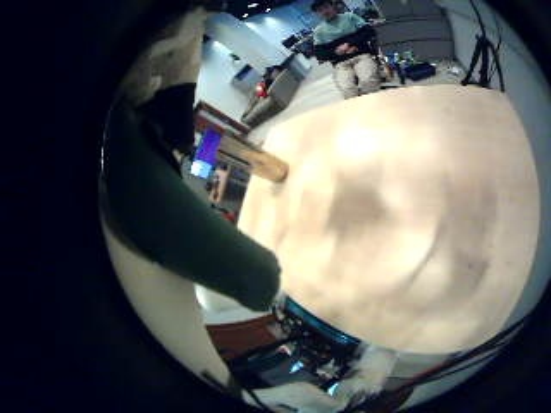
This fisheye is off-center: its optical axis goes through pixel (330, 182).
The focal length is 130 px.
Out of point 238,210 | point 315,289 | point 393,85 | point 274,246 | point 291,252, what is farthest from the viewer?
point 238,210

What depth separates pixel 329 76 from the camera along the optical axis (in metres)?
2.13

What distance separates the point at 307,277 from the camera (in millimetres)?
315

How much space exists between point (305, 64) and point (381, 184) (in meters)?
3.94

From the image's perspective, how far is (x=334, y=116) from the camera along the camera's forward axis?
1.570 feet

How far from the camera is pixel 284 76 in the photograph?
2.35m

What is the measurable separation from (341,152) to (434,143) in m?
0.26

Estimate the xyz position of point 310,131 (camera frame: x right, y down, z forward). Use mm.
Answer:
(-86, -216, 530)

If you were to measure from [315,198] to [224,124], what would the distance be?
184.53 inches

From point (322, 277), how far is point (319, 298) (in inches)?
2.61

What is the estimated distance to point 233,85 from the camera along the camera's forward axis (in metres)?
2.88

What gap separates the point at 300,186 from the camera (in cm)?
44.9

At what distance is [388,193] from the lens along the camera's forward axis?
284 mm

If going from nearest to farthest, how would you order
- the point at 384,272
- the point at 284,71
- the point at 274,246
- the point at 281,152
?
1. the point at 384,272
2. the point at 274,246
3. the point at 281,152
4. the point at 284,71

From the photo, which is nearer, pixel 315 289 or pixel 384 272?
pixel 384 272

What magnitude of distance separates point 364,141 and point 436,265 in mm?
358

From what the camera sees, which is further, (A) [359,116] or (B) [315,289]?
(A) [359,116]

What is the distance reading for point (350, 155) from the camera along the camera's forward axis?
1.235 feet

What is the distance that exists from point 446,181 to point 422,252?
156 millimetres

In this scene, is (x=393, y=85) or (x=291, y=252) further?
(x=393, y=85)

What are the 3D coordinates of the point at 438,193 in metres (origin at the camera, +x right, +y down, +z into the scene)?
(0.227, 0.025, 0.222)

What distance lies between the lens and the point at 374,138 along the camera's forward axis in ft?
1.15

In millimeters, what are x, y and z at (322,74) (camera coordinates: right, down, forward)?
(-175, -2358, 2325)
